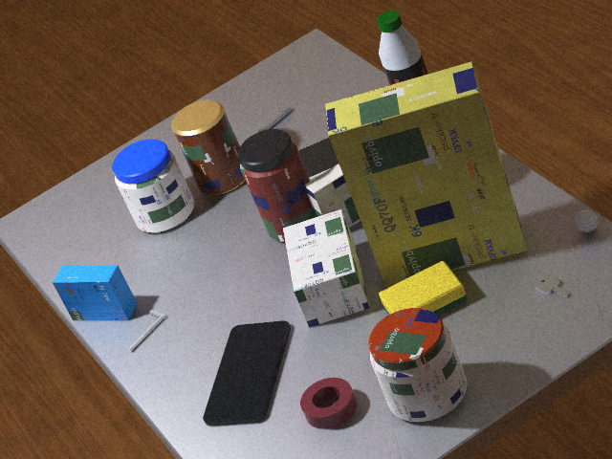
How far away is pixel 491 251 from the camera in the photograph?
1956 millimetres

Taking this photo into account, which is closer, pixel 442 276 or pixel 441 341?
pixel 441 341

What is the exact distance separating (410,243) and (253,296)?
0.225 m

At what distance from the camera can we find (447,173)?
1.885 m

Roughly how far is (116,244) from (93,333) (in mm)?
172

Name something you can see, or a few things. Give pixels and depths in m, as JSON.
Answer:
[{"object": "can", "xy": [208, 146], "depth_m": 2.186}, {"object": "ball", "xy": [586, 221], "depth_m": 1.933}]

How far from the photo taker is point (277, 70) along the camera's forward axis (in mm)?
2434

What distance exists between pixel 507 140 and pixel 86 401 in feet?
3.358

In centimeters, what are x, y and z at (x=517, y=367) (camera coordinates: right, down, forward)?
(23.0, 15.0, 181.7)

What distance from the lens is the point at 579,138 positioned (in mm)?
3430

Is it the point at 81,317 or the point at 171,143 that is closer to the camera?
the point at 81,317

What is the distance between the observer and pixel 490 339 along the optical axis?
6.114 feet

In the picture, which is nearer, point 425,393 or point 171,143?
point 425,393

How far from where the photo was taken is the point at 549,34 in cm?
375.0

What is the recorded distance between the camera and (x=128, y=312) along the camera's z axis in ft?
6.867

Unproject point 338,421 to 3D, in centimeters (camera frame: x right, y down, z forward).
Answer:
(3.5, 21.0, 183.0)

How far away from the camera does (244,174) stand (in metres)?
2.060

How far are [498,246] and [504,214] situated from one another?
46mm
